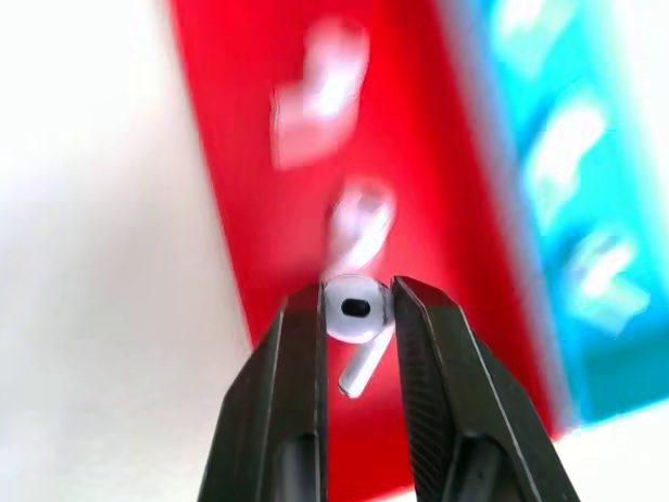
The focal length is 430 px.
distance from camera to the point at (313,50)? Tell me briefly. The camera is 16.5 cm from the point at (313,50).
Give an estimate of the distance between the earbud at (355,313) and the point at (436,481). Tell me briefly. ~4.3 cm
Report the point-to-point distance between the point at (165,130) and the point at (226,177). Tell me briefly. Close to 3.1 cm.
Work out how far the point at (319,168) is from the point at (455,283). Tell me briefly. roughly 7.0 cm
Estimate the camera's range to the earbud at (355,313). Tell me briefly. That's 10.2 cm.
